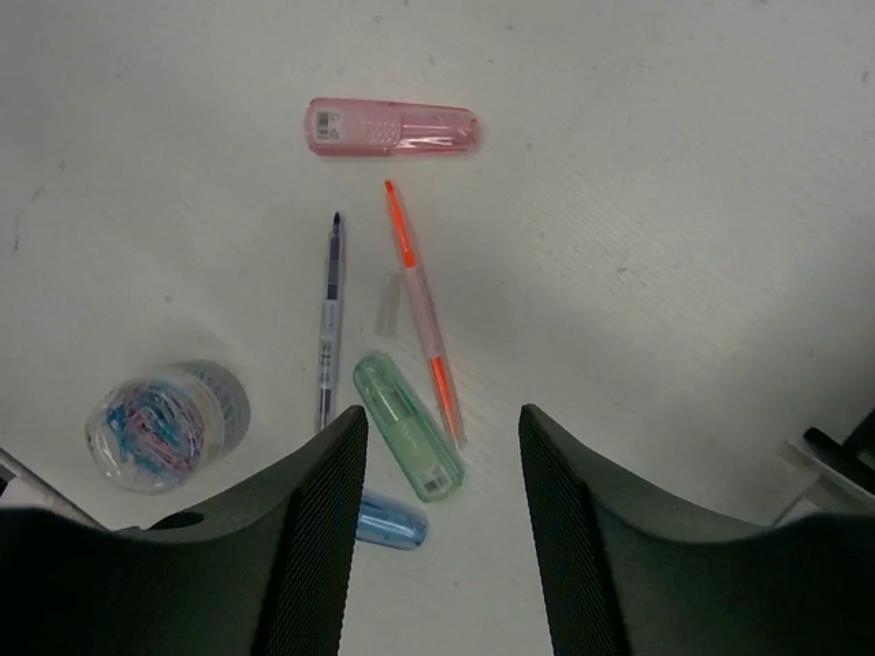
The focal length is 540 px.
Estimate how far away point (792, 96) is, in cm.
24.7
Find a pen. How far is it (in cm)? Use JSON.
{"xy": [417, 287], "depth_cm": 27.7}
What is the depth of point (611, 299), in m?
0.272
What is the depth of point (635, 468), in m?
0.284
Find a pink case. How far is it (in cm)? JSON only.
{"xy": [342, 126], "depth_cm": 26.0}
